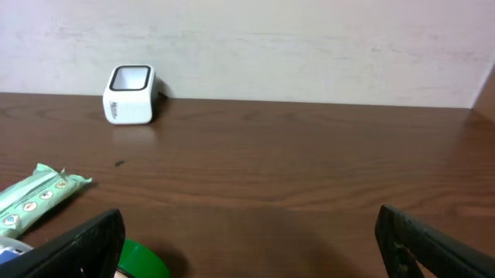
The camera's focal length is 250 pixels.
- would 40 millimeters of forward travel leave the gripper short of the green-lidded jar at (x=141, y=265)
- yes
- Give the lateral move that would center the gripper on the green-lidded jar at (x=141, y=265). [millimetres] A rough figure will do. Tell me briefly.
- 79 millimeters to the left or so.
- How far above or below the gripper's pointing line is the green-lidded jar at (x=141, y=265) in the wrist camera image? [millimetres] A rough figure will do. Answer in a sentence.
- Jog 96 millimeters down.
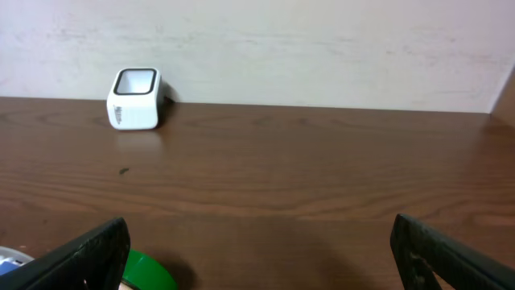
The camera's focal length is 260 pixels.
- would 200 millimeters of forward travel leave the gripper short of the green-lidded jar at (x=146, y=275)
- no
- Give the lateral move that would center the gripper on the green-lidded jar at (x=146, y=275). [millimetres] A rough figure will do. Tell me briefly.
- 80 millimeters to the left or so.
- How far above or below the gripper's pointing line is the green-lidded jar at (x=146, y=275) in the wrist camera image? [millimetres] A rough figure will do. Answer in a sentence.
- Jog 95 millimeters down.
